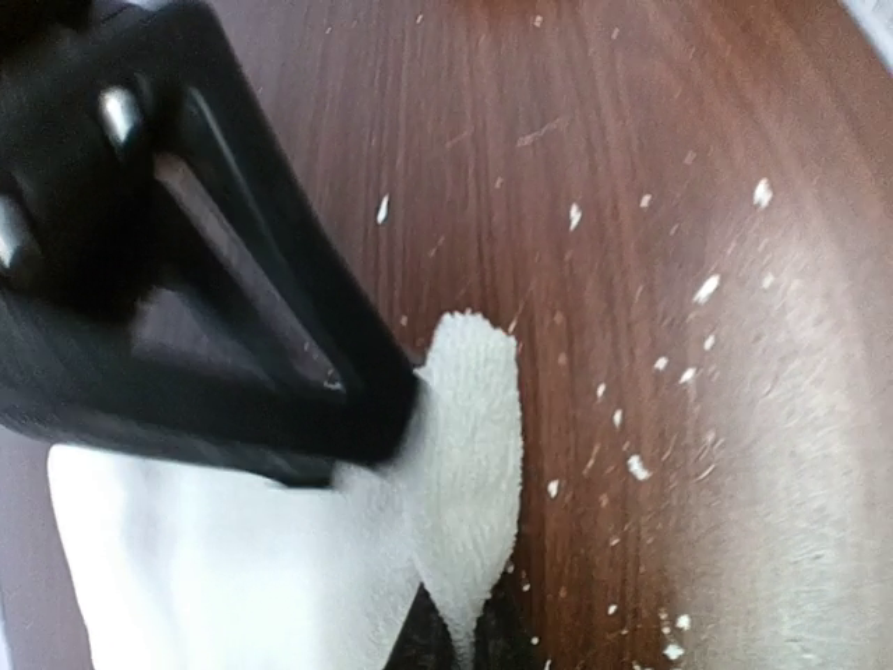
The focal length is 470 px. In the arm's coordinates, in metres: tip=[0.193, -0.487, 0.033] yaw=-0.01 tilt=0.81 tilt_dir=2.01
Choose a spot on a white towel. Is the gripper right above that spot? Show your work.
White towel: pixel (205, 568)
Going straight down, the gripper lands at: (495, 577)
Gap right in the picture ≈ -0.104 m
Gap up in the picture ≈ -0.012 m
Picture right, in the arm's axes = (cos(yaw), sin(yaw)) = (cos(-0.01), sin(-0.01)) = (1.000, -0.010)
Picture up, in the arm's axes = (-sin(yaw), cos(yaw)) = (0.010, 1.000)
Move = gap right × picture right + gap up × picture up = -0.104 × (1.000, -0.010) + (-0.012) × (0.010, 1.000) = (-0.104, -0.011) m
Target = tip + move = (0.193, -0.487) + (-0.104, -0.011) = (0.089, -0.498) m
Length of the move = √((-0.104)² + (-0.011)²) = 0.105 m
Lined up (within 0.02 m)? 0.105 ≥ 0.02, so no
